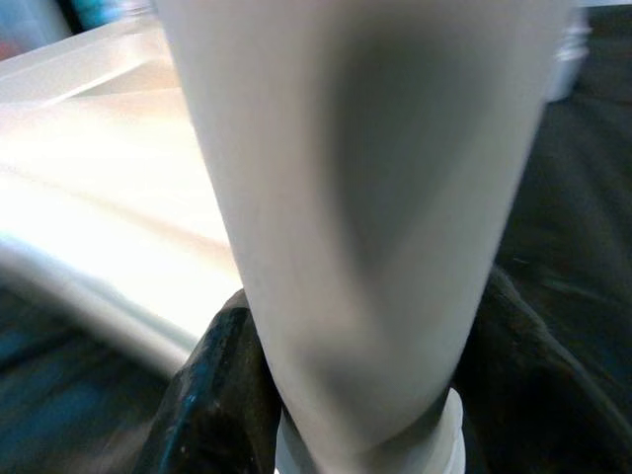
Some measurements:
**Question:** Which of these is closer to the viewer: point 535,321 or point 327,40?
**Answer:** point 327,40

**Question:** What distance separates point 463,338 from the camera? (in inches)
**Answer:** around 2.5 inches

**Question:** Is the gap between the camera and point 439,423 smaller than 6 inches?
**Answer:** yes

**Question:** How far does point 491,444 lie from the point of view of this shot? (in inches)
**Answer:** around 2.4 inches

